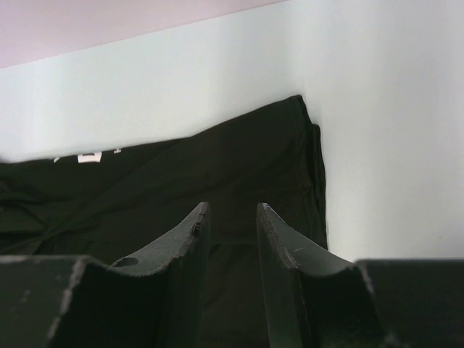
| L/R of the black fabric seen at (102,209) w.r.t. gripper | Left |
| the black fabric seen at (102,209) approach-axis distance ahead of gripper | 15 centimetres |
